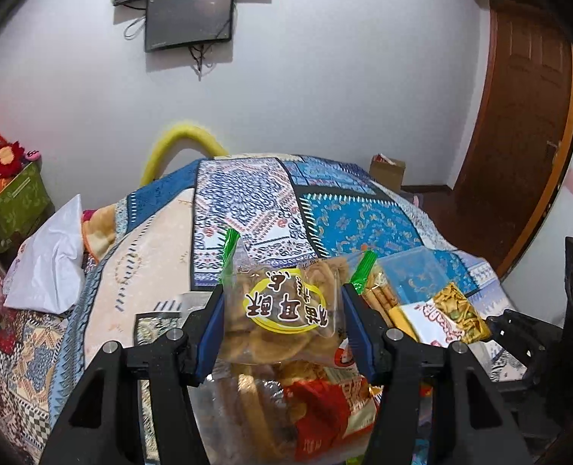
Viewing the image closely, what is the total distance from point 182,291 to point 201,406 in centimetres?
16.4

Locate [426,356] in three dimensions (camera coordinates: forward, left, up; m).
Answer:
(0.061, -0.048, -0.043)

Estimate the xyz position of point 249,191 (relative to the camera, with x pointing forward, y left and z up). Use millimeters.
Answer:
(375, 60, 67)

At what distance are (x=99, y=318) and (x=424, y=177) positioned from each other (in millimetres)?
2086

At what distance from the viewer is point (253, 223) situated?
0.343 meters

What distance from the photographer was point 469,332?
12.9 cm

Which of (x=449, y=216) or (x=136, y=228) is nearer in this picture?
(x=136, y=228)

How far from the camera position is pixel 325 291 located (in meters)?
0.107

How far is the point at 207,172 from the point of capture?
0.404 metres

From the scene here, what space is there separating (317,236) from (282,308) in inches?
10.05

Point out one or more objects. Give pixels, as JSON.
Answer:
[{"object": "clear bin", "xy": [417, 265]}]

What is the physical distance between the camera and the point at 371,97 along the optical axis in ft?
3.688

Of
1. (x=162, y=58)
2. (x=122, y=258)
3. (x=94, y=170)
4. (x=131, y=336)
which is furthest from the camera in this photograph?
(x=94, y=170)

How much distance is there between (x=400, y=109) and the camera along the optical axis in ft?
3.961

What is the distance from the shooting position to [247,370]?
5.46 inches

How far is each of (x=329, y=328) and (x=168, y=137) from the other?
1.182m

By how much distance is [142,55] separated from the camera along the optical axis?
26.83 inches

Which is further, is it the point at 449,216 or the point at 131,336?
the point at 449,216
